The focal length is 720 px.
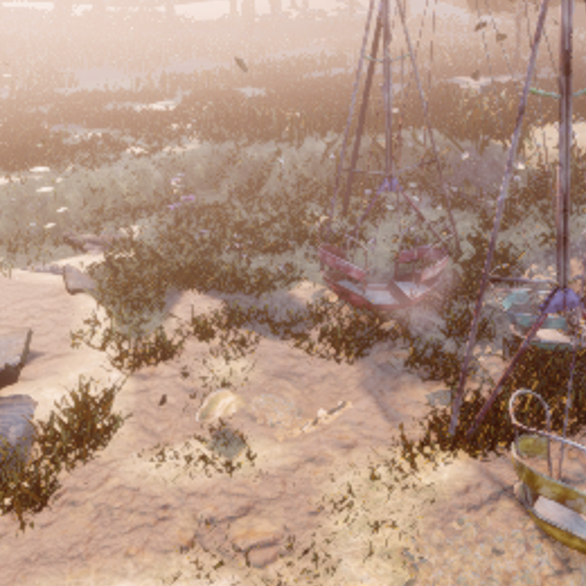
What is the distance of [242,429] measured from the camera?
1018cm

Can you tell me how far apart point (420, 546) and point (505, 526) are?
3.18 ft

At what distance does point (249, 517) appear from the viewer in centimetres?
841

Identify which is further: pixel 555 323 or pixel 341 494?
pixel 555 323

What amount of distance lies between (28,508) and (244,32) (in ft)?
212

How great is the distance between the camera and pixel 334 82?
3569 cm

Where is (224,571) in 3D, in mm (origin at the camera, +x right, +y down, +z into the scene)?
(-635, 2529, 7754)

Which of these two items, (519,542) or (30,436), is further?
(30,436)

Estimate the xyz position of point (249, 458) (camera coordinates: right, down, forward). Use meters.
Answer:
(-0.50, 1.84, 9.29)

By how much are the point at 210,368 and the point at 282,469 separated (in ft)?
8.78

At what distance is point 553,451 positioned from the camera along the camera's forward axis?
906 cm

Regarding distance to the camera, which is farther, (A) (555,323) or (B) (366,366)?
(B) (366,366)

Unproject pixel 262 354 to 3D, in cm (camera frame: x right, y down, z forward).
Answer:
(-45, 84, 1181)

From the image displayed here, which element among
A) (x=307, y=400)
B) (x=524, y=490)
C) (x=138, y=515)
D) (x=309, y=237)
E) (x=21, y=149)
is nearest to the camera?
(x=524, y=490)

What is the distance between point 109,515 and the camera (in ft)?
28.2

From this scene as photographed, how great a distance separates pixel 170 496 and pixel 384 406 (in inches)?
123

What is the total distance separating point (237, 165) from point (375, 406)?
39.9ft

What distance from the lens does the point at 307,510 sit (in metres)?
8.44

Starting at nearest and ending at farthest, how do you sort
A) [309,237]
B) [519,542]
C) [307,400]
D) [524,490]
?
[524,490] → [519,542] → [307,400] → [309,237]

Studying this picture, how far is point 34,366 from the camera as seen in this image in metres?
11.8

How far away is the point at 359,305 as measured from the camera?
12.7 m

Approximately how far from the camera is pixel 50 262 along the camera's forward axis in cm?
1609

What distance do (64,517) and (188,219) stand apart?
1032 cm
